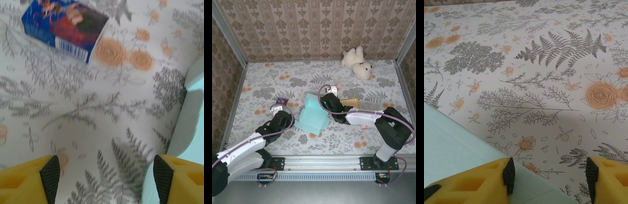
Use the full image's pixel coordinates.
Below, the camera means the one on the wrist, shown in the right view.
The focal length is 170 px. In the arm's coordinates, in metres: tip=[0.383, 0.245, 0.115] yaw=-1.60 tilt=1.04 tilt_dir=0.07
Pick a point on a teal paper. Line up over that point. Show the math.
Teal paper: at (445, 144)
Where the gripper would land: (565, 187)
Gap right in the picture ~ -0.075 m
Gap up in the picture ~ 0.018 m
Picture right, in the arm's axes = (cos(yaw), sin(yaw)) = (cos(-1.60), sin(-1.60)) = (-0.029, -1.000)
Picture up, in the arm's axes = (-sin(yaw), cos(yaw)) = (1.000, -0.029)
Move = gap right * picture right + gap up * picture up = -0.075 * (-0.029, -1.000) + 0.018 * (1.000, -0.029) = (0.020, 0.074) m
Goal = tip + move = (0.383, 0.245) + (0.020, 0.074) = (0.403, 0.319) m
Distance to move = sqrt(0.020**2 + 0.074**2) = 0.077 m
Already lined up (within 0.02 m)? 0.077 >= 0.02, so no
